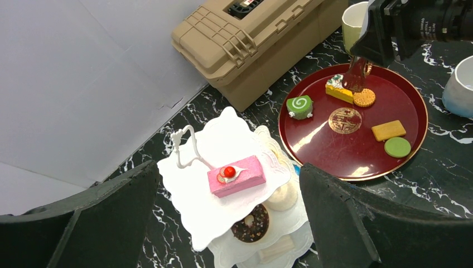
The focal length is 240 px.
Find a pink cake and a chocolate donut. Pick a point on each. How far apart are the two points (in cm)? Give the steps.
Pink cake: at (239, 176), depth: about 28.6 cm
Chocolate donut: at (250, 228), depth: about 37.8 cm
Gap in the image plane: about 10.0 cm
Depth gap = 37.8 - 28.6 = 9.2 cm
Total distance = sqrt(gap in the image plane^2 + depth gap^2) = sqrt(10.0^2 + 9.2^2) = 13.6 cm
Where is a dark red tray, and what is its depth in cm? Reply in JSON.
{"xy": [348, 153], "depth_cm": 52.0}
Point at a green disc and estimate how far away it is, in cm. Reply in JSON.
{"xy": [396, 145], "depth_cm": 48.4}
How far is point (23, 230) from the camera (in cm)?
5.3
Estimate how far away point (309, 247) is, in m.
0.47
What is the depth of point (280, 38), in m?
0.57
